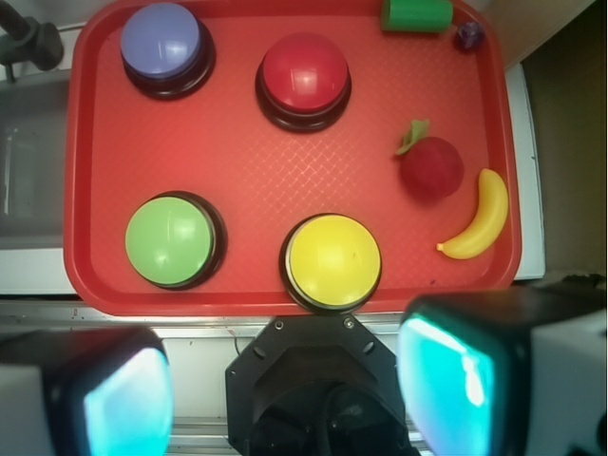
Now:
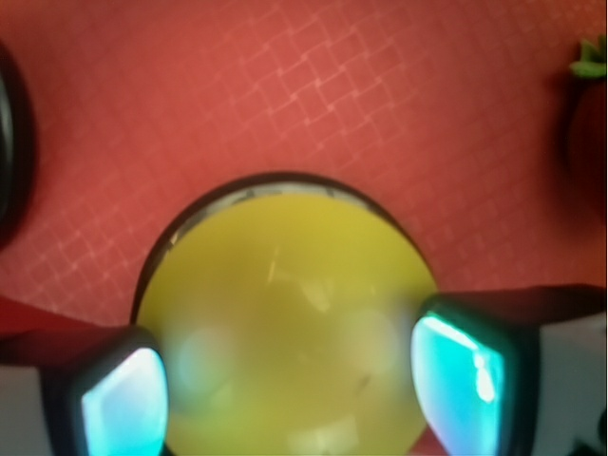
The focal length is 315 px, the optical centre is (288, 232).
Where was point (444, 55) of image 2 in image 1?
[353, 164]
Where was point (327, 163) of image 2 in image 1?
[327, 209]
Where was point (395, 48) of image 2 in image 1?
[337, 167]
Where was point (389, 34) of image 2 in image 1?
[334, 164]
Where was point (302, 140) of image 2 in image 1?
[316, 204]
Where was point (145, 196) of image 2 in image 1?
[269, 237]
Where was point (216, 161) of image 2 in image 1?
[290, 219]
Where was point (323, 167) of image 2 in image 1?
[326, 211]
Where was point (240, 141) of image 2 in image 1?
[296, 210]
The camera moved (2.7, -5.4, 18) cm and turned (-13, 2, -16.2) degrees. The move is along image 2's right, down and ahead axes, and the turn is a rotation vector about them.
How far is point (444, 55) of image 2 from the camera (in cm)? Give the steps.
Same point in image 1: (353, 164)
Lens distortion: too large to triangulate
Estimated depth ≈ 9.2 cm
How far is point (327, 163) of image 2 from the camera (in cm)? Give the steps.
Same point in image 1: (327, 209)
Lens distortion: small
With the camera's turn undone = (327, 209) rotated by (13, -2, 16.2) degrees = (333, 147)
Parallax in y = 147 − 163 = -16 px
Pixels from centre = 147 − 232 = -85 px
Depth = (focal length × move down − pixels from centre × move ahead) / parallax = (315 × (-5.4) − (-85) × 18) / (-16) = (-1701 − (-1530)) / (-16) = -171 / (-16) = 10.7 cm
